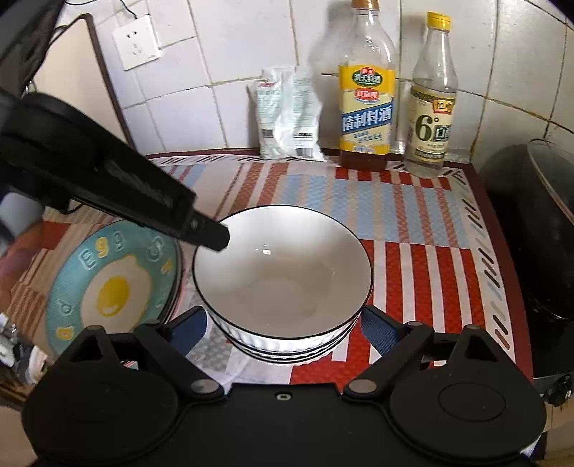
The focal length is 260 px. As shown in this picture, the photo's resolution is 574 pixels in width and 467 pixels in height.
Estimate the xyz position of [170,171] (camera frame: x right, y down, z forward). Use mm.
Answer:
(-207, -146, 443)

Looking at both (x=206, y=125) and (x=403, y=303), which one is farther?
(x=206, y=125)

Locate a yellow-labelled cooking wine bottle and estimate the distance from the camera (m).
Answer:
(366,108), 0.294 m

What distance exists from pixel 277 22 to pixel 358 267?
351 mm

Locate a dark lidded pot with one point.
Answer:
(538, 223)

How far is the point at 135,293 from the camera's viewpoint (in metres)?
0.26

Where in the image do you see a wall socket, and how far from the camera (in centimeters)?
[136, 43], 29.8 centimeters

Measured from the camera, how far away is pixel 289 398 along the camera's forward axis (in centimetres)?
5.6

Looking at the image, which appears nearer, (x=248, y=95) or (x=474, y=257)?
(x=474, y=257)

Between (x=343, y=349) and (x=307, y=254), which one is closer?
(x=307, y=254)

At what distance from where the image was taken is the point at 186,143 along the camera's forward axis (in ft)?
1.56

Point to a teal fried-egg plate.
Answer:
(111, 284)

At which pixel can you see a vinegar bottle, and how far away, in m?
[432,104], 0.261 m

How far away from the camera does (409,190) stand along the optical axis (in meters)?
0.34

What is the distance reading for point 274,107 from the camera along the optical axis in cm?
35.9

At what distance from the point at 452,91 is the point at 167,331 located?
37.7 cm

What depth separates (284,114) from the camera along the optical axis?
360 mm

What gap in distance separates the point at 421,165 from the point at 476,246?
0.14 metres

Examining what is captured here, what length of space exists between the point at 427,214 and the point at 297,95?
25.0 cm

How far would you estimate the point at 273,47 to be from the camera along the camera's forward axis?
0.30 m

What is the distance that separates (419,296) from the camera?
245 mm

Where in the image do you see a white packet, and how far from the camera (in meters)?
[291,115], 0.360 meters

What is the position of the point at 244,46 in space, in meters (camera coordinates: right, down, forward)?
(-0.058, -0.305, 0.309)
